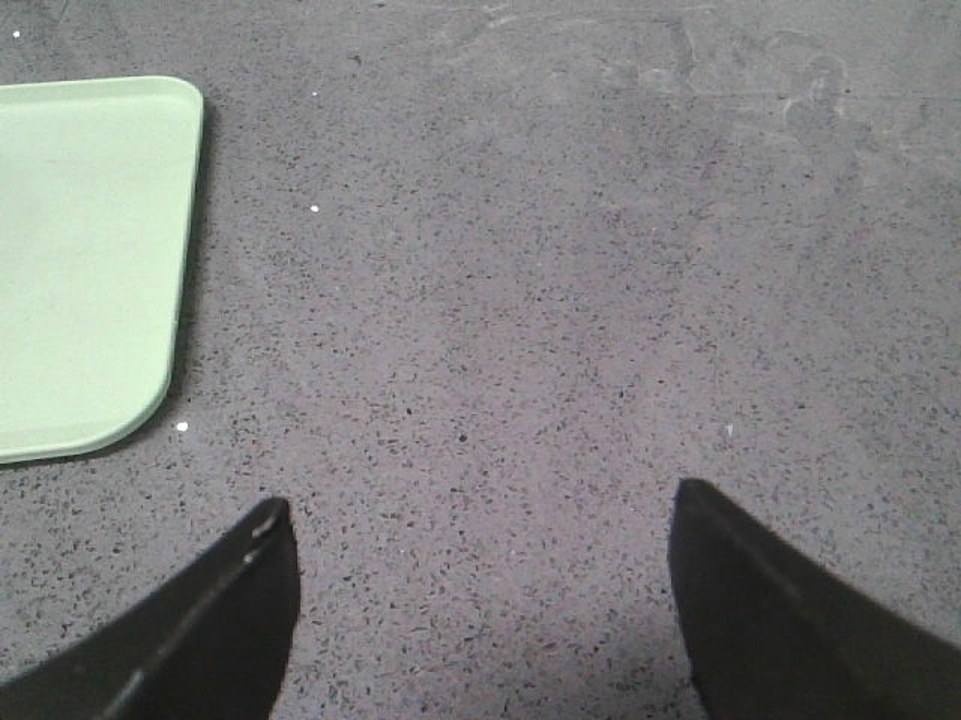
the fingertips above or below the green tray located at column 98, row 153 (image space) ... below
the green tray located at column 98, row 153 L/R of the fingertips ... left
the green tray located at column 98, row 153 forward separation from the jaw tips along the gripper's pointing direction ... 0.339 meters
